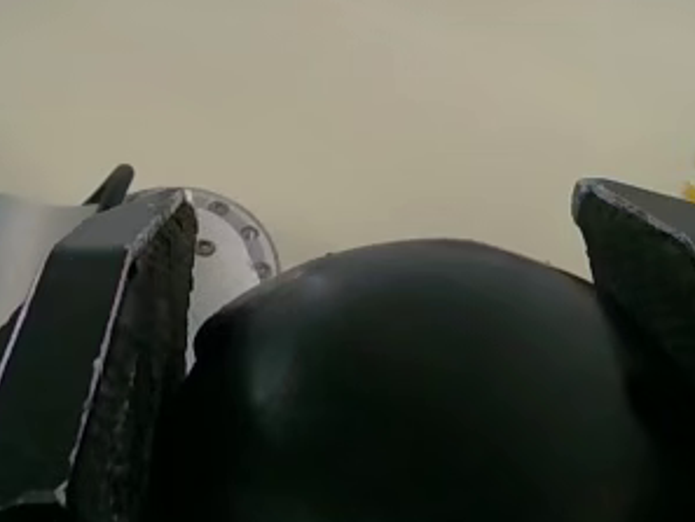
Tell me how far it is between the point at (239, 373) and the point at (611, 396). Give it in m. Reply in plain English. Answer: Straight line: 0.030 meters.
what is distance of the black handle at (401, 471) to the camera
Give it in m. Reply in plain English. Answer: I'd say 0.068 meters.
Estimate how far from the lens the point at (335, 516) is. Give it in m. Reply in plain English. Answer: Depth: 0.068 meters.
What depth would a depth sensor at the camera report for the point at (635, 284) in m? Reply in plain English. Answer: The camera is 0.086 meters from the point at (635, 284).
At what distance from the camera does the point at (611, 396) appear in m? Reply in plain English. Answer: Maybe 0.073 meters.
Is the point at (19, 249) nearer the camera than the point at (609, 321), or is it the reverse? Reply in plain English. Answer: The point at (609, 321) is the nearer one.
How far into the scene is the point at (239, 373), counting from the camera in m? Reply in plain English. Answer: Around 0.078 meters.
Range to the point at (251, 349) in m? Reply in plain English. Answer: Roughly 0.079 meters.
